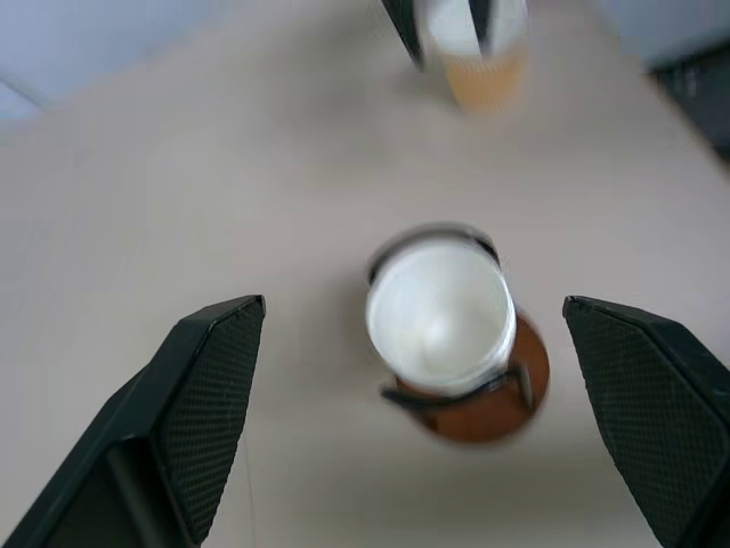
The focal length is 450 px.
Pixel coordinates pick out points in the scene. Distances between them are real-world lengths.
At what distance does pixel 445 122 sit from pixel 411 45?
206 mm

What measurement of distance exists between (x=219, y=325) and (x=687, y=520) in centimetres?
7.8

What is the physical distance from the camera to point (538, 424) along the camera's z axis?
279mm

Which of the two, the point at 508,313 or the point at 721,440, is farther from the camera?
the point at 508,313

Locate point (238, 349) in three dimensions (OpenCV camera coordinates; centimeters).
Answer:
(-2.4, 1.4, 8.8)

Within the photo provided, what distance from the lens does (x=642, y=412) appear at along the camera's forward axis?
7.4cm

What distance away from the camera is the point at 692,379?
0.209ft

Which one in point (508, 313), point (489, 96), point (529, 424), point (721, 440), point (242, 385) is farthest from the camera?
point (489, 96)

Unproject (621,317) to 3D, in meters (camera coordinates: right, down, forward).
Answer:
(0.048, 0.008, 0.082)

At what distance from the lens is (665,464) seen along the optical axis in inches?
2.70

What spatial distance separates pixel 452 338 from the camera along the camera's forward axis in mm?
307

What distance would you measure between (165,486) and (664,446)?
7.4cm

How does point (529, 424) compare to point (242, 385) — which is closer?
point (242, 385)

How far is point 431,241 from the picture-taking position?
0.775ft

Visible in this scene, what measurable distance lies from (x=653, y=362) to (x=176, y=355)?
76mm

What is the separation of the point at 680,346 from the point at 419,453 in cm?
25.9

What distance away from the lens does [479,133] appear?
1.235 ft

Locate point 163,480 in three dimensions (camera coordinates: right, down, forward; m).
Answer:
(-0.027, 0.028, 0.060)

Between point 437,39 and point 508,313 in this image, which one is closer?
point 508,313

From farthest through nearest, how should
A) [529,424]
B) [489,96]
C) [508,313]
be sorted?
[489,96]
[529,424]
[508,313]

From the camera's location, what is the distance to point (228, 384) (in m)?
0.08

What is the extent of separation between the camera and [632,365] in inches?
3.04

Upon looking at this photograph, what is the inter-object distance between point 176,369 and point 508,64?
0.35 meters
